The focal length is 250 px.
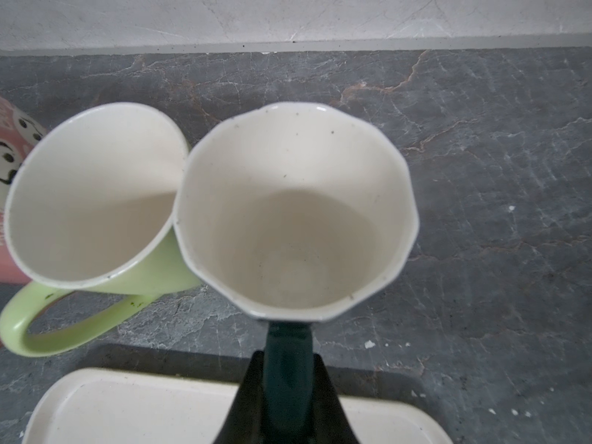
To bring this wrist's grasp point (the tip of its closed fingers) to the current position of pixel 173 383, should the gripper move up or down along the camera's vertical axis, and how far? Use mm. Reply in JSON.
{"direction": "down", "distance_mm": 53}

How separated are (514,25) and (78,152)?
15.76 inches

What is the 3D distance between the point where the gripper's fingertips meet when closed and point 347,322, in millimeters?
98

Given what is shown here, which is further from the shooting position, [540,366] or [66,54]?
[66,54]

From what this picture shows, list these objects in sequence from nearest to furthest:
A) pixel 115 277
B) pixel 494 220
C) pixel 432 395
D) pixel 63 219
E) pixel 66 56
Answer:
pixel 115 277
pixel 63 219
pixel 432 395
pixel 494 220
pixel 66 56

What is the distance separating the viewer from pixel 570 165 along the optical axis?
212 mm

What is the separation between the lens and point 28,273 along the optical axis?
95mm

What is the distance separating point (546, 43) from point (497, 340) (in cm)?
27.6

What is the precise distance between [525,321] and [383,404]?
0.114 meters

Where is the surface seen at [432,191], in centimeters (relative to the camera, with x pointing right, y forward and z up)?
(11.2, 21.0, 2.3)

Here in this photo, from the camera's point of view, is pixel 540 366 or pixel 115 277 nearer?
pixel 115 277

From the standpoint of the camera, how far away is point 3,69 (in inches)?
11.01

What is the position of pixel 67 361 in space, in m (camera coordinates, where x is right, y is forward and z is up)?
(-0.172, 0.181, -0.098)

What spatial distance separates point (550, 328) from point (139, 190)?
11.21 inches

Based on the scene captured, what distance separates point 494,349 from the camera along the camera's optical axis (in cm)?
17.3

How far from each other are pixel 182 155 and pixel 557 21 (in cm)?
39.1

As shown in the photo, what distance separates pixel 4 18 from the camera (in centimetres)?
27.8

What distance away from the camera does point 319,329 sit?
0.180 metres

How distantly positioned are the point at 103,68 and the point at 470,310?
0.413 m

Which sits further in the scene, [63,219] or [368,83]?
[368,83]

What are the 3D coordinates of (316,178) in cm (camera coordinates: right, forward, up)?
(0.9, 12.1, 2.0)

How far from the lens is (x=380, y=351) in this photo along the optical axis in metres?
0.175

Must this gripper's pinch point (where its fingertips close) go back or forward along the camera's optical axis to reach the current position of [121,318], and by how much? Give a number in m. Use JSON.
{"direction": "forward", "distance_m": 0.058}

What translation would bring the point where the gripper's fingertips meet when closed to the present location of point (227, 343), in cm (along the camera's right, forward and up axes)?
(-4.6, 8.6, -3.3)

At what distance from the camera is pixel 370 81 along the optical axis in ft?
0.813

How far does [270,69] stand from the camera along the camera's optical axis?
258 mm

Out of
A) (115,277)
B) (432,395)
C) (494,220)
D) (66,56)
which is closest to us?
(115,277)
